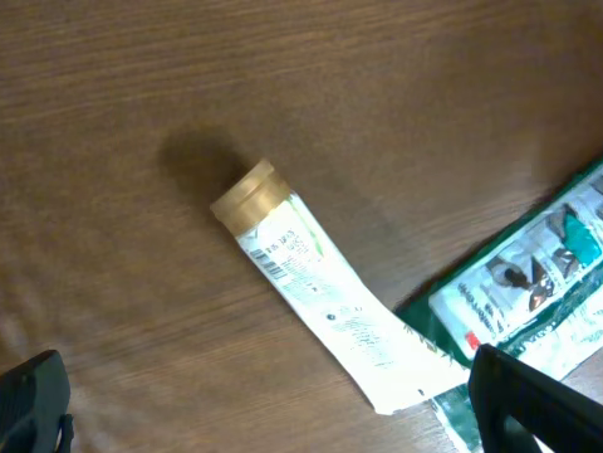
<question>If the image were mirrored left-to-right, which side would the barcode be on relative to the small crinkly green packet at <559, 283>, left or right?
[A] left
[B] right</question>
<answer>B</answer>
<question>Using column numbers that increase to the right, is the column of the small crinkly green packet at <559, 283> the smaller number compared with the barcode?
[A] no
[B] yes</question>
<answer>A</answer>
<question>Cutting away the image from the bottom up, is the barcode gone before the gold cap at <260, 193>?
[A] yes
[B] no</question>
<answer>A</answer>
